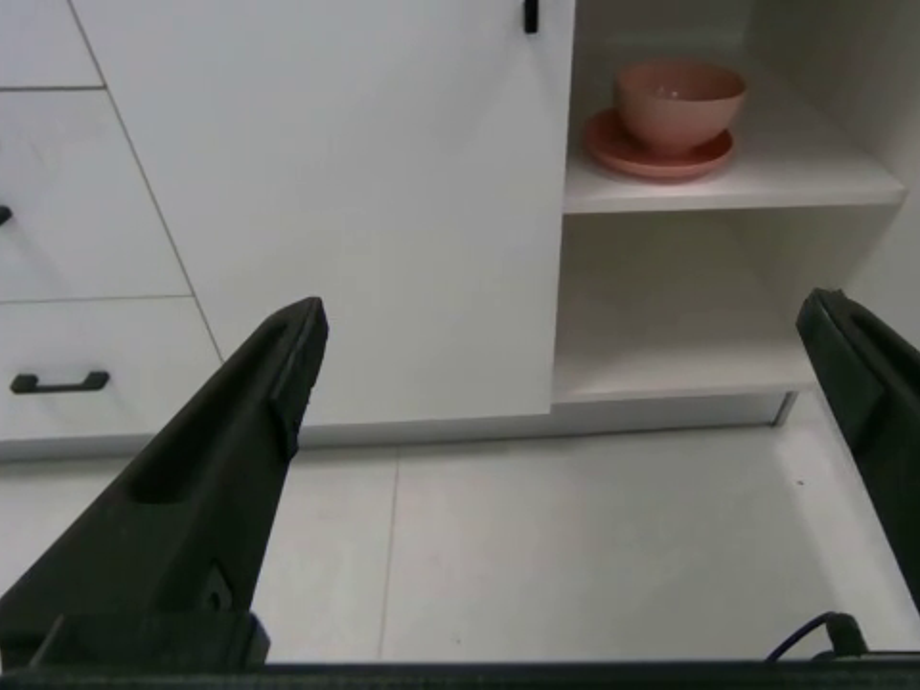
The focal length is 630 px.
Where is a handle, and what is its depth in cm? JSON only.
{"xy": [23, 386], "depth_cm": 70.0}
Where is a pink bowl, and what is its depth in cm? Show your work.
Pixel: (689, 121)
Edge pixels: (618, 107), (738, 107)
Size in pixels = 738 − 618 = 120 px
Actual size ≈ 12.3 cm
Distance = focal length × actual size / size in pixels = 630 × 12.3 / 120 = 64.6 cm
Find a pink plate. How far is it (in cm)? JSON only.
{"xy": [612, 146], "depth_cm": 68.8}
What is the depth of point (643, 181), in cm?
66.5
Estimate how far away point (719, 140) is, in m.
0.687
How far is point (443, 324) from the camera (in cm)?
69.3
